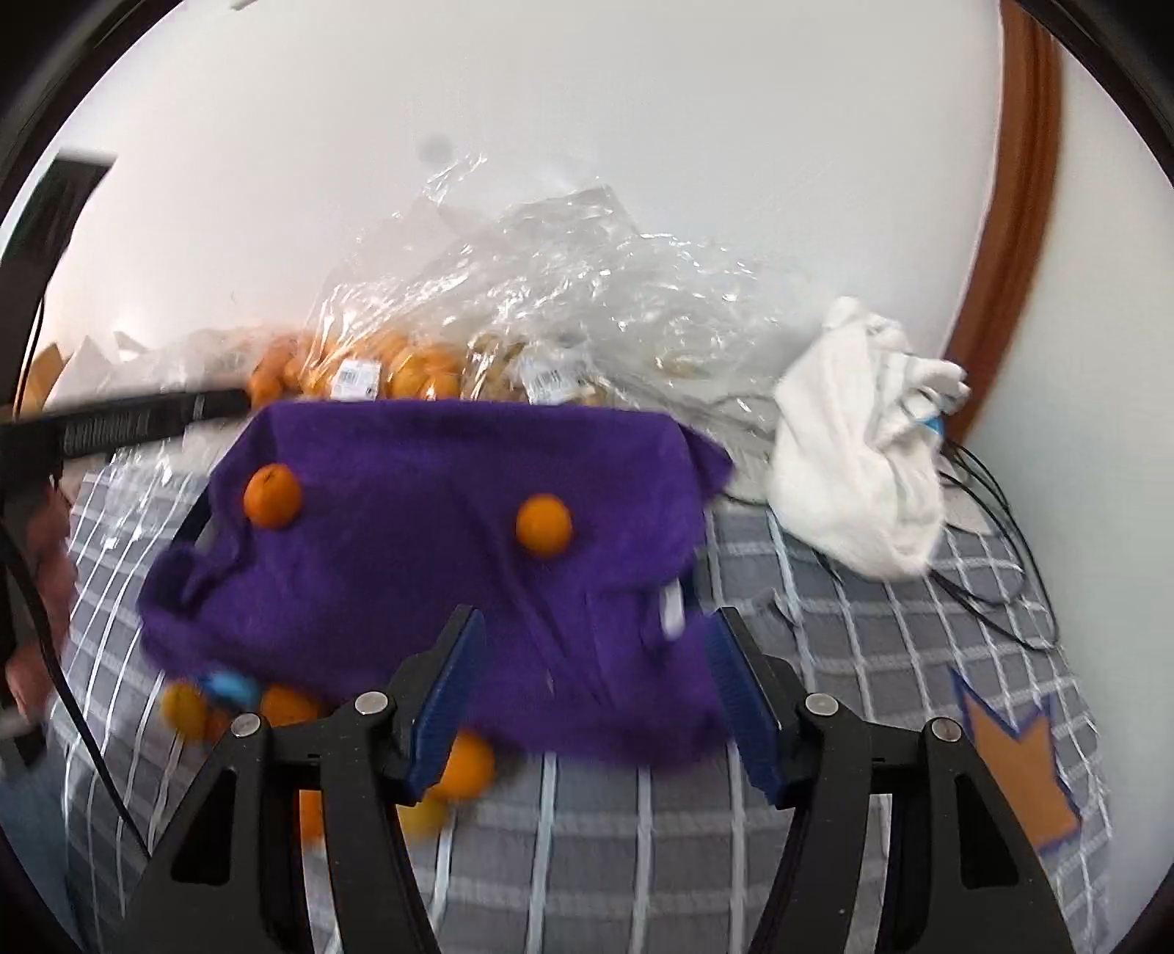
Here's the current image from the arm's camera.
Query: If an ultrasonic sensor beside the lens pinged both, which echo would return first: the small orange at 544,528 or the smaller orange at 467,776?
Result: The smaller orange.
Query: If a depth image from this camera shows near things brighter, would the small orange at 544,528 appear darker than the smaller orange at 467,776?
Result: Yes.
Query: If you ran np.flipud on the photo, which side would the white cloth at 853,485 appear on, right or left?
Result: Right.
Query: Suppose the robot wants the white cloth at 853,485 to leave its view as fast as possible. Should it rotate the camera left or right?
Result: Left.
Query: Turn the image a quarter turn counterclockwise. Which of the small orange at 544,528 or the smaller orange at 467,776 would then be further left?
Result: The small orange.
